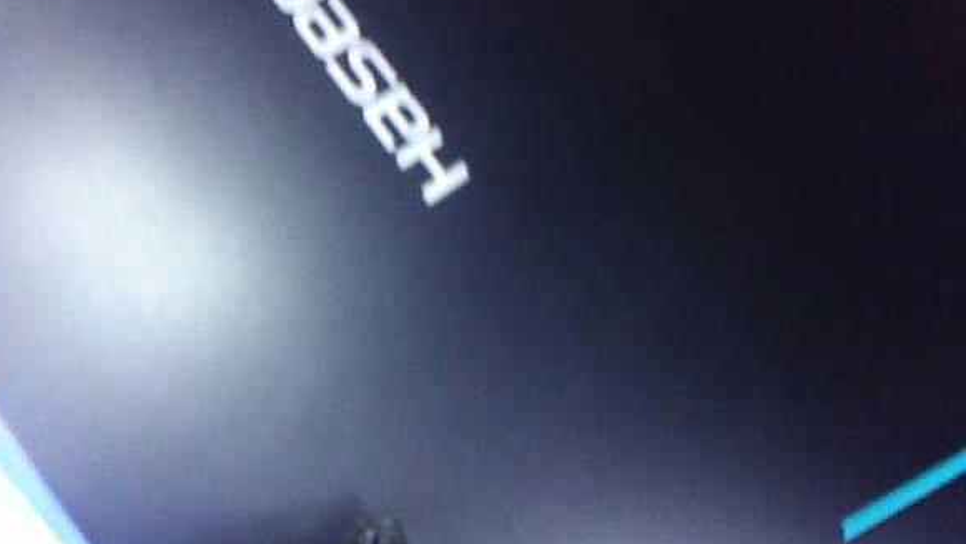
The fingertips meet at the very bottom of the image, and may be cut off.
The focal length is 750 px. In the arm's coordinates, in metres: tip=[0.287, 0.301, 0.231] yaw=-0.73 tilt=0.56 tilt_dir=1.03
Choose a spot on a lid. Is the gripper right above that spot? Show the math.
Lid: at (451, 258)
Going straight down, the gripper lands at: (399, 485)
Error right in the image ≈ 0.006 m
Error up in the image ≈ 0.034 m
Image right, in the arm's axes = (cos(yaw), sin(yaw)) = (cos(-0.73), sin(-0.73)) = (0.745, -0.667)
Image up, in the arm's axes = (-sin(yaw), cos(yaw)) = (0.667, 0.745)
Move = error right × image right + error up × image up = 0.006 × (0.745, -0.667) + 0.034 × (0.667, 0.745) = (0.027, 0.021) m
Goal = tip + move = (0.287, 0.301) + (0.027, 0.021) = (0.314, 0.322) m
Length of the move = √(0.027² + 0.021²) = 0.034 m
Lined up (within 0.02 m)? 0.034 ≥ 0.02, so no
